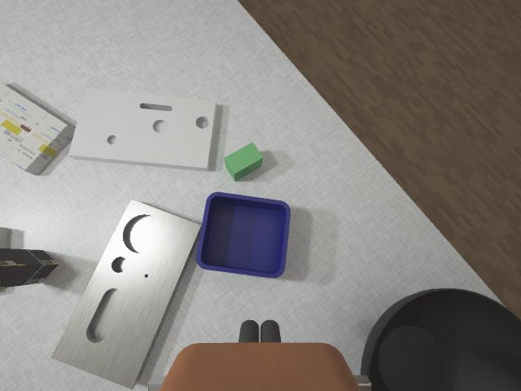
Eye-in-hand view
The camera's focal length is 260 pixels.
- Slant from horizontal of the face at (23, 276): 90 deg
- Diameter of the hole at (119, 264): 18 mm
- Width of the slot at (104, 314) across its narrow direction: 22 mm
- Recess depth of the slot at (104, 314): 10 mm
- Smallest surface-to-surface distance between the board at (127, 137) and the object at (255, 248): 43 mm
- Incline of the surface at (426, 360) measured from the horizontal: 0 deg
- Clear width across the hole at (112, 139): 13 mm
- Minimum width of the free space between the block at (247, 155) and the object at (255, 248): 28 mm
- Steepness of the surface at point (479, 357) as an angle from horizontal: 50 deg
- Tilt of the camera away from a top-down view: 14 deg
